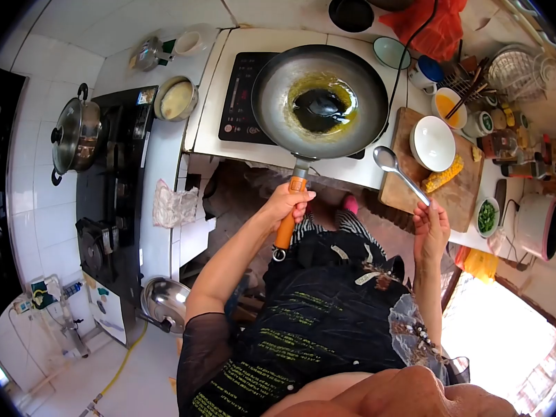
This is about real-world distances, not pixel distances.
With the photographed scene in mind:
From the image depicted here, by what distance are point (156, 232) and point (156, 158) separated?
26.2 cm

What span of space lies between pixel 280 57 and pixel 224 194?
107.3 centimetres

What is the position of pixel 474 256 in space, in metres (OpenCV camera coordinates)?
(1.092, 0.254, 0.787)

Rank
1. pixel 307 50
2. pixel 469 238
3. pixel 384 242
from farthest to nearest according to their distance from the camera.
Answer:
pixel 384 242
pixel 469 238
pixel 307 50

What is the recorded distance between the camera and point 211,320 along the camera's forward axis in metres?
0.257

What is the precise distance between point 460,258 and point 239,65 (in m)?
1.369

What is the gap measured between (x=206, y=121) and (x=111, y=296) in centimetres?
102.2

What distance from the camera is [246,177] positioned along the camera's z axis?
133.7cm

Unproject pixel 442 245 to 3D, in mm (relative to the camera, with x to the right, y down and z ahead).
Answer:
(288, 62, 291)

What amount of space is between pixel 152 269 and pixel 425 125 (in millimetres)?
1049

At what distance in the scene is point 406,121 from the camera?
0.511 meters

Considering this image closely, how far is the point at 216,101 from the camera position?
1.959 ft

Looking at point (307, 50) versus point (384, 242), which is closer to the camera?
point (307, 50)

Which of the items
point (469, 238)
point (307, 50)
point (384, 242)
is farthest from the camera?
point (384, 242)

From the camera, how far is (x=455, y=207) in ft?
1.699

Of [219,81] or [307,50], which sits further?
[219,81]

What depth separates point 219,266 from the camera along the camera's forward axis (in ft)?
1.211

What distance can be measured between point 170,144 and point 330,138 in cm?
50.2

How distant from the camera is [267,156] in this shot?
632 mm

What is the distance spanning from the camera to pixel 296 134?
51.7 cm

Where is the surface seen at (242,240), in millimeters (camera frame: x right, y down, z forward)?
(-66, 60, 391)

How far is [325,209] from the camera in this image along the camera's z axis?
1351 millimetres
